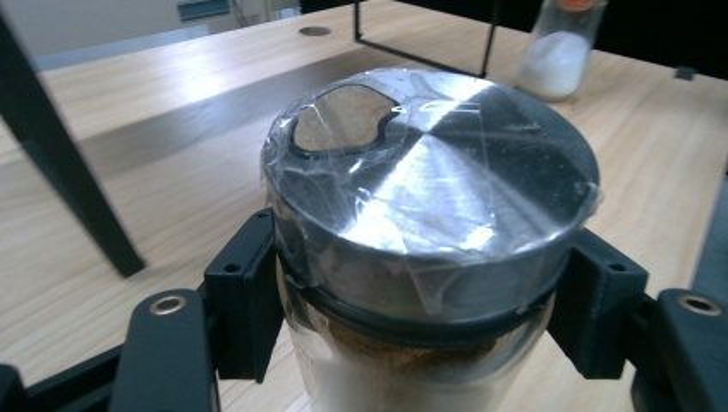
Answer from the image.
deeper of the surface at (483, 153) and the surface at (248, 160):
surface at (248, 160)
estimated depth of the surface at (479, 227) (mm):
58
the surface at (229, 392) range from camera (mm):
183
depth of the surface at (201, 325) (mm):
63
